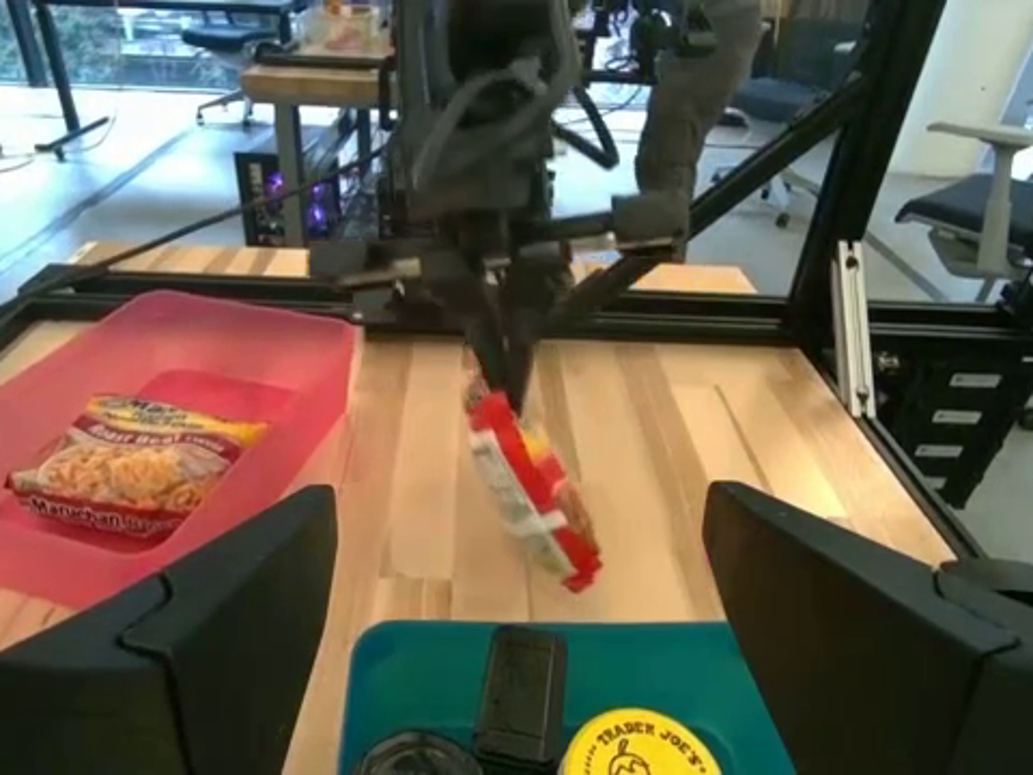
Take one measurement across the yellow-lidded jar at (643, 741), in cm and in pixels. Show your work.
True size ≈ 4.1 cm
Endpoints: (571, 741), (702, 741)
Size in the image = 702 − 571 = 131 px
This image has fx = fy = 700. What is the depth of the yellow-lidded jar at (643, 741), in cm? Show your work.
Depth = focal length × true size / size in the image = 700 × 4.1 / 131 = 21.9 cm
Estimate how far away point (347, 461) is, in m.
0.496
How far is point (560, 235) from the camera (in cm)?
32.8
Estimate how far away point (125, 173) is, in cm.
361.2
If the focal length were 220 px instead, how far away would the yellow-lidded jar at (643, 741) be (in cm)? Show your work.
Depth = focal length × true size / size in the image = 220 × 4.1 / 131 = 6.9 cm
